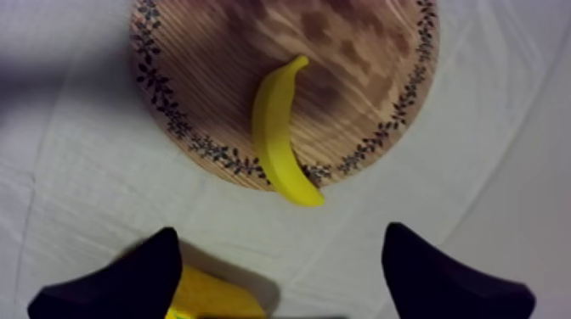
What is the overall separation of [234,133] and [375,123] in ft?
0.472

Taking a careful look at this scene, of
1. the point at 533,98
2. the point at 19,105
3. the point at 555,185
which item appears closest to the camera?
the point at 19,105

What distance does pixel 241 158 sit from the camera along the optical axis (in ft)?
1.002

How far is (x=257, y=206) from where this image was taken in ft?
1.135

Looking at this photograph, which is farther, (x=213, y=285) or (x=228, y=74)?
(x=213, y=285)

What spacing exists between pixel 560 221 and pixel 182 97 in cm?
49.0

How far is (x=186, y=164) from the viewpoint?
305 millimetres

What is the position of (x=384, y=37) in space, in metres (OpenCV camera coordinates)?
(0.090, -0.123, 0.304)

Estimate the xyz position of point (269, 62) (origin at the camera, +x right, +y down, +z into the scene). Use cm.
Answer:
(-2.2, -8.8, 28.5)

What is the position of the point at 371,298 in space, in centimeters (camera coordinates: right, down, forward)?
(12.1, 21.4, 47.4)

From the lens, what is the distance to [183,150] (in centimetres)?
28.4

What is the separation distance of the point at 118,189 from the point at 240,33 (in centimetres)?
19.0

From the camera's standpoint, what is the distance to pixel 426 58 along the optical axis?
317mm

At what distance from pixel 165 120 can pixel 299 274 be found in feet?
0.839

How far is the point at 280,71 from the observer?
0.276 m

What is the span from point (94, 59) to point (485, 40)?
42.6 centimetres

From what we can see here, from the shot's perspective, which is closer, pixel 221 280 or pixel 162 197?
pixel 162 197

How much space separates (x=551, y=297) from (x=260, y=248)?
39.8cm

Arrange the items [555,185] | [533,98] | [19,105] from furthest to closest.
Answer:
1. [533,98]
2. [555,185]
3. [19,105]

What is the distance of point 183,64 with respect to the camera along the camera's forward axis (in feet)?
0.852

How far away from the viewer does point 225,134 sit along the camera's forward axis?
29.4 centimetres

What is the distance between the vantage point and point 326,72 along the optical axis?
0.304 m

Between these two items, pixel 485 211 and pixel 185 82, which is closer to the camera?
pixel 185 82
